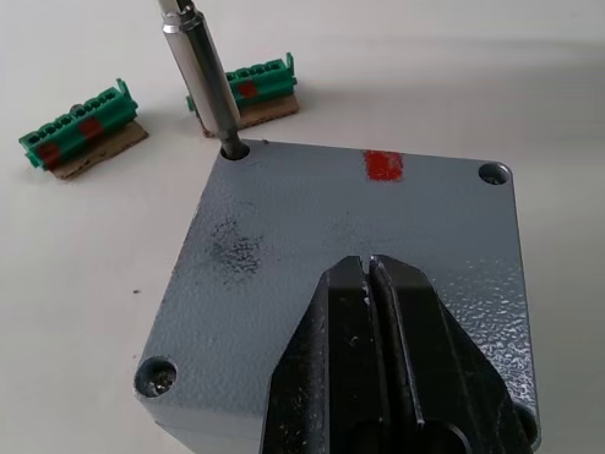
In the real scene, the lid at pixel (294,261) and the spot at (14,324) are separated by 11.1 cm, point to point.
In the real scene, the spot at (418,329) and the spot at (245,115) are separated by 16.1 cm, point to point.
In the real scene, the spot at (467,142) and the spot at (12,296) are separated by 18.4 cm, point to point.
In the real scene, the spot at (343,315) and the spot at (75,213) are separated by 14.9 cm, point to point.
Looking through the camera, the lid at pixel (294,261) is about 10.9 cm away.
